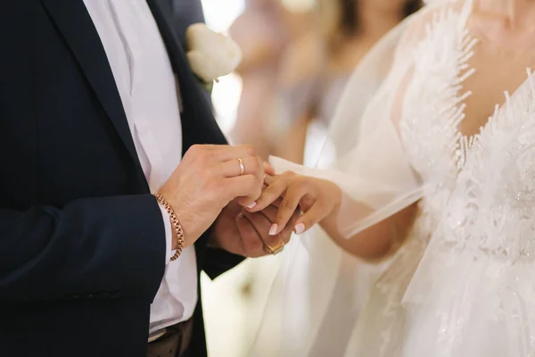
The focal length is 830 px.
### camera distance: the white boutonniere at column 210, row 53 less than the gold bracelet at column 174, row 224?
no

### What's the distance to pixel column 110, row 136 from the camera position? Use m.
approx. 0.807 m

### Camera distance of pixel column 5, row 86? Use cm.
approx. 75.2 cm

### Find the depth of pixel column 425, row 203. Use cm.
approx. 102.0 cm

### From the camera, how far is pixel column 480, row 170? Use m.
approx. 0.953 m

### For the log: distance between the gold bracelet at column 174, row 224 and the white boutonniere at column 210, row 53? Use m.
approx. 0.259 m

